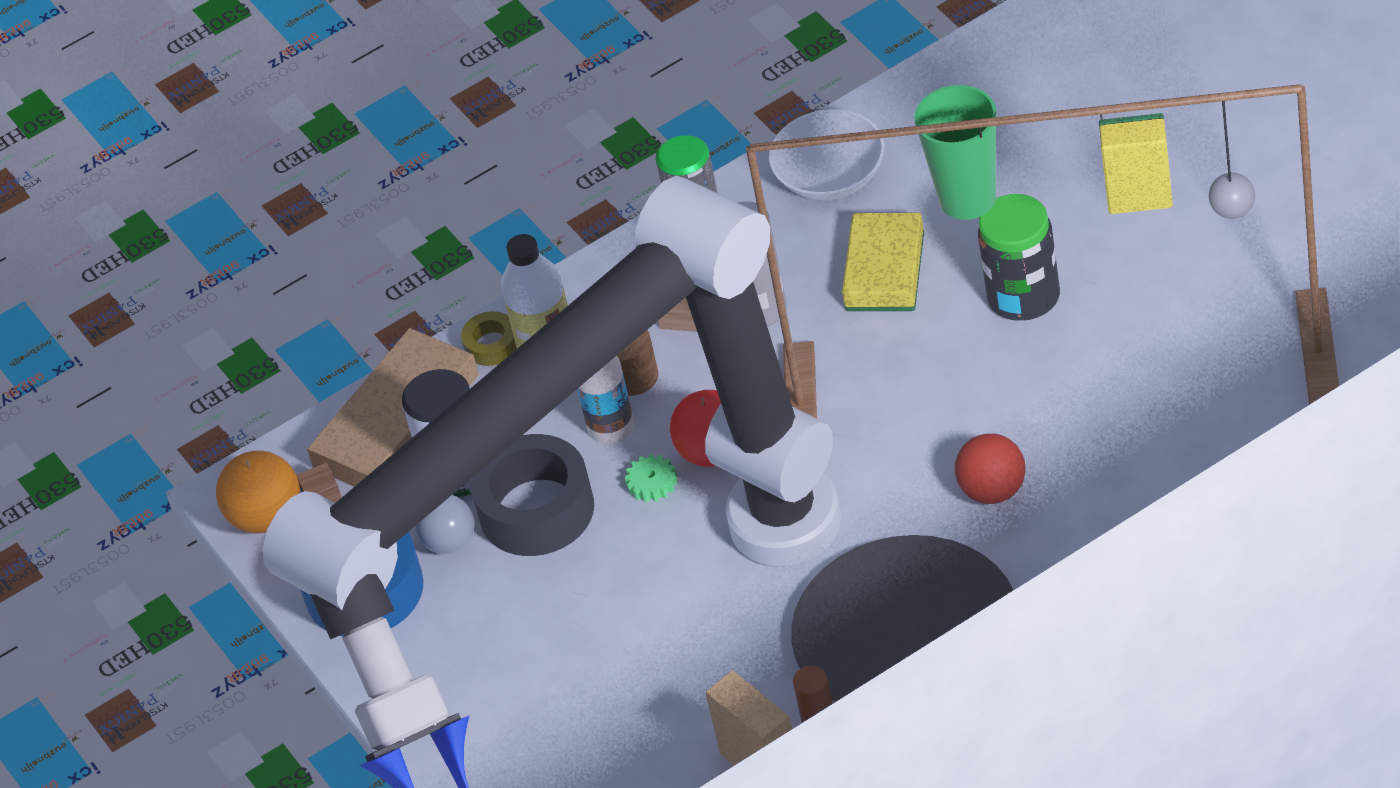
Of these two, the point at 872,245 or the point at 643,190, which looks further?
the point at 643,190

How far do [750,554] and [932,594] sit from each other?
0.180 metres

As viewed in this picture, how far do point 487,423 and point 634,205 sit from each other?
6.151 ft

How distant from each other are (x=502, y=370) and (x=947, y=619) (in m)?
0.519

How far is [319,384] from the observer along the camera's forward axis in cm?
583.1

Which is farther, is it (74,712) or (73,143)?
(73,143)

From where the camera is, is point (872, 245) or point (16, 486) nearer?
point (872, 245)

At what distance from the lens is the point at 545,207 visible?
5.972 meters

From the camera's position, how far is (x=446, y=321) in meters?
5.869

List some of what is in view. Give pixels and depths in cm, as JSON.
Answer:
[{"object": "cup", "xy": [960, 150], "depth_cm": 425.5}, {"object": "box", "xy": [743, 718], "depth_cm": 418.6}]

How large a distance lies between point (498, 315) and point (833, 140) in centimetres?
53.6

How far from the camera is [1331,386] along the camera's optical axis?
4447 mm

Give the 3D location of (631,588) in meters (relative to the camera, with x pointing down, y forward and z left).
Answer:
(0.183, 4.425, 0.065)

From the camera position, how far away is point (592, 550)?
446.2 cm

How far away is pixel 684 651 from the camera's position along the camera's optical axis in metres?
4.367

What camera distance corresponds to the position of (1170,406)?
4.475m

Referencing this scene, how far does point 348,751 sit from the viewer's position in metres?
5.452

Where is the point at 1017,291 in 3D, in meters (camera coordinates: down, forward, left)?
(-0.099, 4.532, -0.306)
